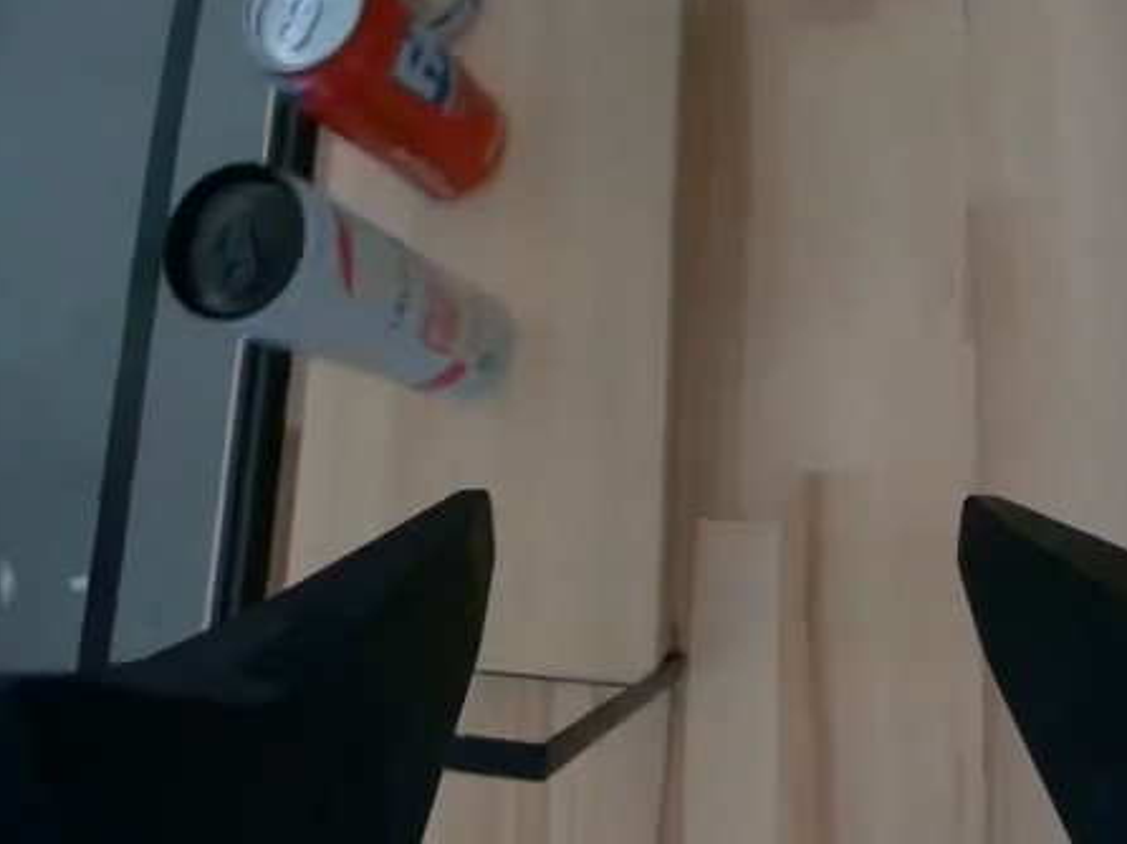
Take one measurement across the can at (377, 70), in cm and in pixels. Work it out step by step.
Real size ≈ 5.8 cm
Edge pixels: (323, 125), (420, 29)
Size in the image = √((420 − 323)² + (125 − 29)²) = 136 px
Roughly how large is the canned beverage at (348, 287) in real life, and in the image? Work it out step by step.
Real size ≈ 15.8 cm
Edge pixels: (175, 217), (509, 354)
Size in the image = √((509 − 175)² + (354 − 217)²) = 361 px
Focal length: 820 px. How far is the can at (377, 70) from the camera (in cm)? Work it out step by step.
Distance = focal length × real size ÷ size in the image = 820 × 5.8 ÷ 136 = 35.0 cm
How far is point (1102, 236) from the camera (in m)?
0.394
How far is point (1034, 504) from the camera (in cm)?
38.1
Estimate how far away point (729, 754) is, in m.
0.394
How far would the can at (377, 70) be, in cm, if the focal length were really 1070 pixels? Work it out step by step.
Distance = focal length × real size ÷ size in the image = 1070 × 5.8 ÷ 136 = 45.6 cm
